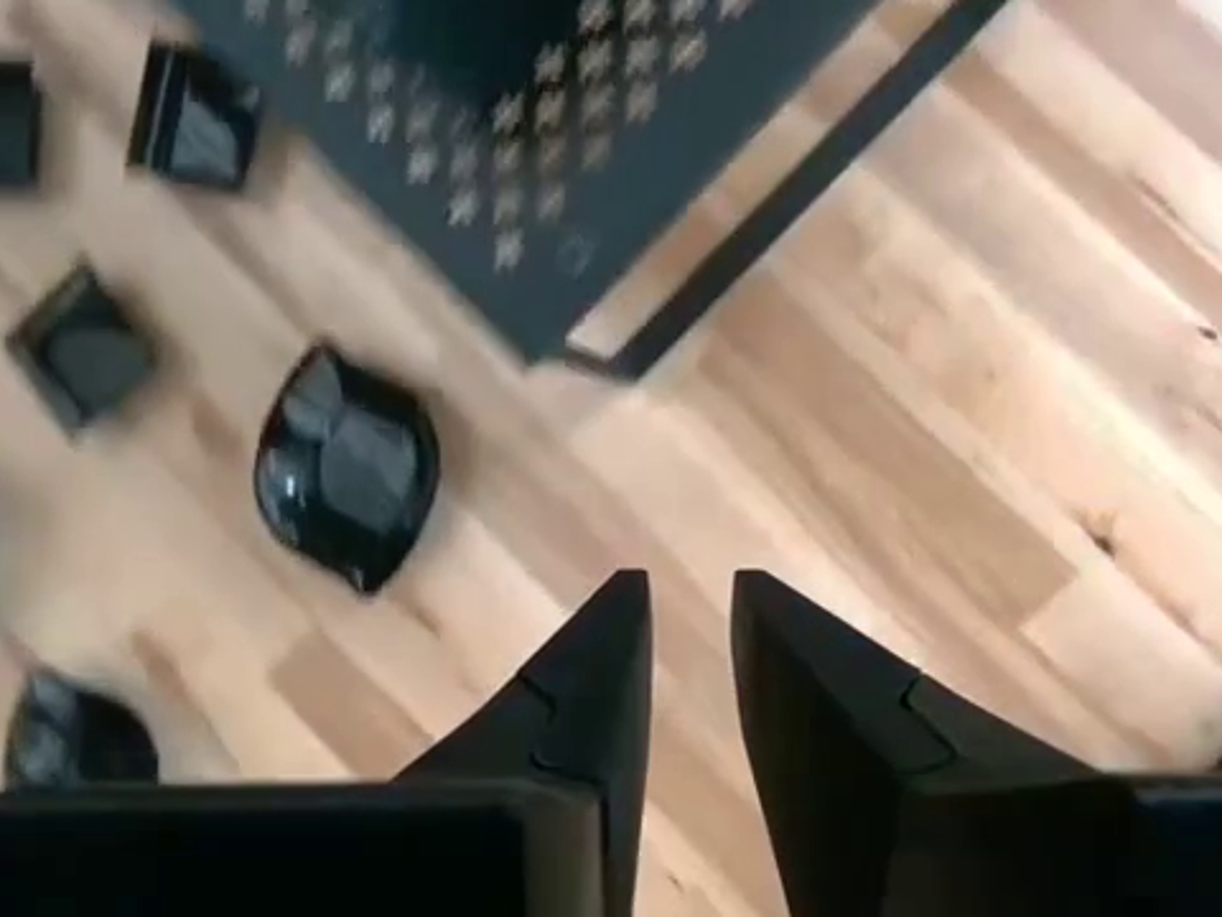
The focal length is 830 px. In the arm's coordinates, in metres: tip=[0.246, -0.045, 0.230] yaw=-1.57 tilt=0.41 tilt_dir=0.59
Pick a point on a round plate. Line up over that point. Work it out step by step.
Round plate: pixel (344, 469)
Going straight down, the gripper lands at: (784, 493)
Gap right in the picture ≈ -0.185 m
Gap up in the picture ≈ 0.009 m
Picture right, in the arm's axes = (cos(yaw), sin(yaw)) = (cos(-1.57), sin(-1.57)) = (0.001, -1.000)
Picture up, in the arm's axes = (-sin(yaw), cos(yaw)) = (1.000, 0.001)
Move = gap right × picture right + gap up × picture up = -0.185 × (0.001, -1.000) + 0.009 × (1.000, 0.001) = (0.009, 0.185) m
Target = tip + move = (0.246, -0.045) + (0.009, 0.185) = (0.255, 0.140) m
Distance to move = √(0.009² + 0.185²) = 0.185 m
Lined up before moving (within 0.02 m)? 0.185 ≥ 0.02, so no
